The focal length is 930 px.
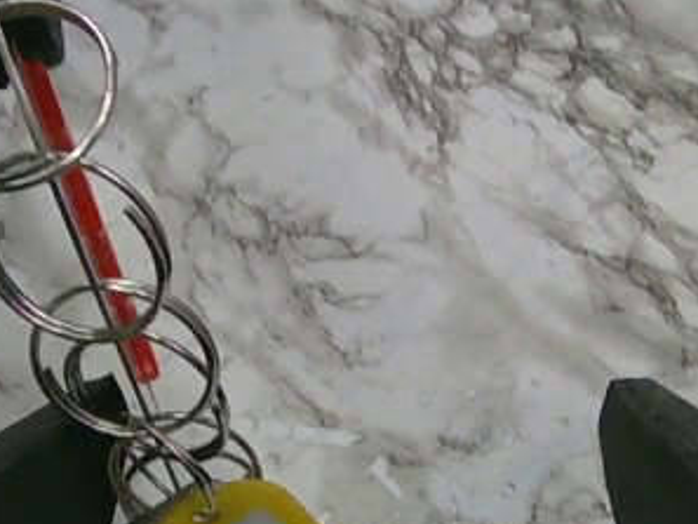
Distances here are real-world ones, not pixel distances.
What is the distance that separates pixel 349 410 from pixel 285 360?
3.5 centimetres

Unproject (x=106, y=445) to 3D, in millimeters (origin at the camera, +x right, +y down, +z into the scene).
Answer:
(-35, 27, 136)

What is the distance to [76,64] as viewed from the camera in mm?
505

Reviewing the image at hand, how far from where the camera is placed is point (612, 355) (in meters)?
0.337

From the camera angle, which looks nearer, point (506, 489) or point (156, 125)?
point (506, 489)

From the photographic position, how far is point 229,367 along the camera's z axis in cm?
35.8

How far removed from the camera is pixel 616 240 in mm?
374

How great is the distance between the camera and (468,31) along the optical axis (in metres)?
0.482

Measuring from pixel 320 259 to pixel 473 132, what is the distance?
100 mm

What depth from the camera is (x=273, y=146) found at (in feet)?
1.445

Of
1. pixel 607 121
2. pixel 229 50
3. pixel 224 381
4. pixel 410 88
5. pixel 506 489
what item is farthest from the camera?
pixel 229 50

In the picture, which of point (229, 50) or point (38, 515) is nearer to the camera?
point (38, 515)

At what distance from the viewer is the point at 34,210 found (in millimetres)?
432

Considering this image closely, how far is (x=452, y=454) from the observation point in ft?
1.048

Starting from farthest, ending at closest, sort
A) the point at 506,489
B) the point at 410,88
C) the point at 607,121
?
the point at 410,88
the point at 607,121
the point at 506,489

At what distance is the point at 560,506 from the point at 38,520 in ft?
0.735

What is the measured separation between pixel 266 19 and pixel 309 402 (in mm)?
252

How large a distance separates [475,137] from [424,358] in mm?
126

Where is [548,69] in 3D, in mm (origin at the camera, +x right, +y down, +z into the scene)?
(99, -95, 453)

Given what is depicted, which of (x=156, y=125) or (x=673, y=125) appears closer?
(x=673, y=125)

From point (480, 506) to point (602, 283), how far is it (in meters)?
0.108

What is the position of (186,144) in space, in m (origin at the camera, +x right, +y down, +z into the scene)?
(-0.077, -0.056, 0.450)

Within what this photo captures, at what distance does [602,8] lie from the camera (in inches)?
18.99
